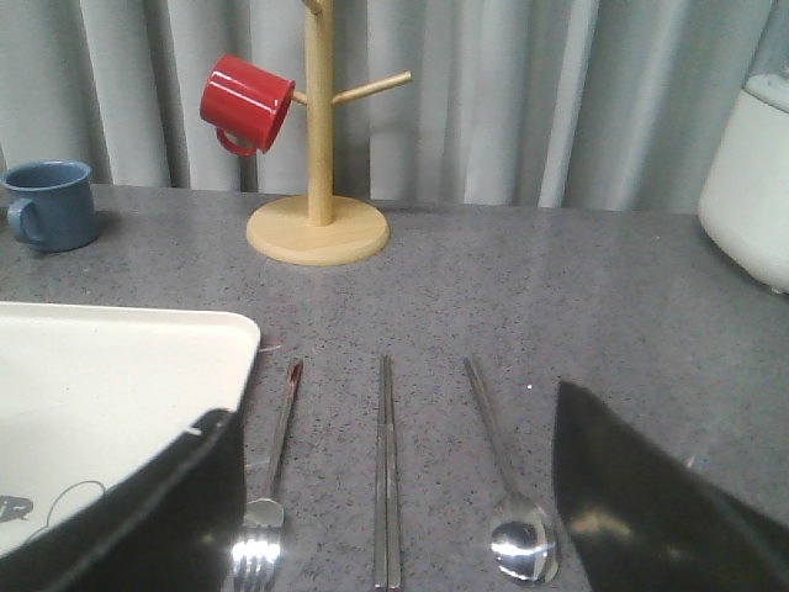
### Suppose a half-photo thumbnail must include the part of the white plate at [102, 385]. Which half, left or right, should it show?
left

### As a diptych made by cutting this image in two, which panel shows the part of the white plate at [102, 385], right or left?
left

